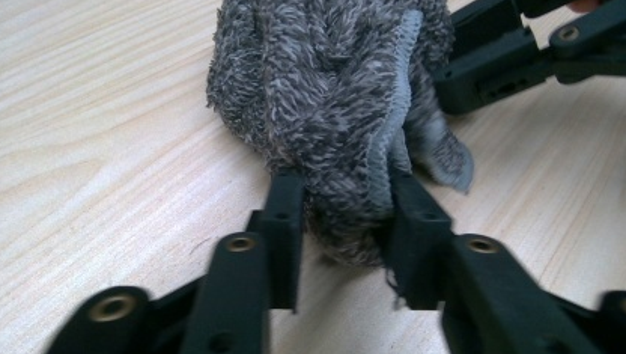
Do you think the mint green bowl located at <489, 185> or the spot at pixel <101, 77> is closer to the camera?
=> No mint green bowl in this image
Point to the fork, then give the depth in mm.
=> Not in the image
